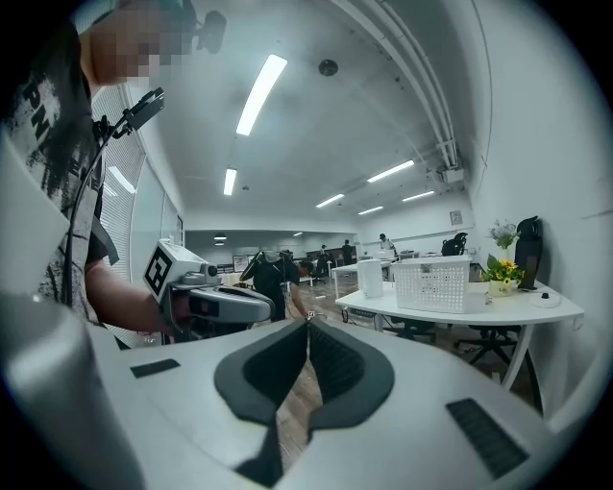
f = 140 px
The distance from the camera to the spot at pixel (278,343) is 0.07 m.
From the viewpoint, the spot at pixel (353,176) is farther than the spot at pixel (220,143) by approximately 1.93 m.
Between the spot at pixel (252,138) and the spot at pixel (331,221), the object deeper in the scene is the spot at pixel (331,221).
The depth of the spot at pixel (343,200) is 6.03 m.
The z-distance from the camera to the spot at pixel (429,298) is 0.48 m.
